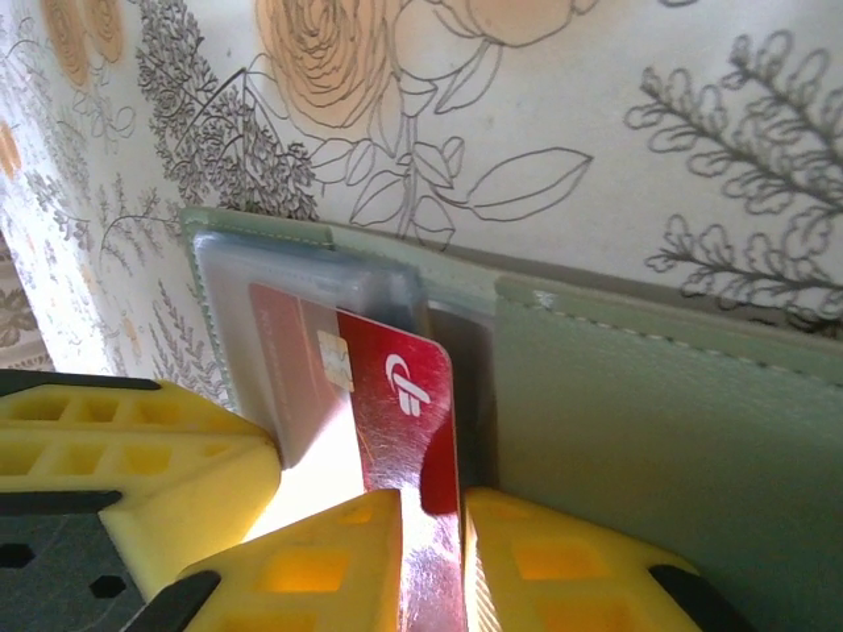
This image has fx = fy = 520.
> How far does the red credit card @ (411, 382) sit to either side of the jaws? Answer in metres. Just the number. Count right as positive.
-0.003
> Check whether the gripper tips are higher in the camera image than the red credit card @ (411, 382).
no
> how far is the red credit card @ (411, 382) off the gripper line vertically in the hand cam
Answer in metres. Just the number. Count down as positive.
-0.028
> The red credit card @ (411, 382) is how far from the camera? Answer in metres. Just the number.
0.080
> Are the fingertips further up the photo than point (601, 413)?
no
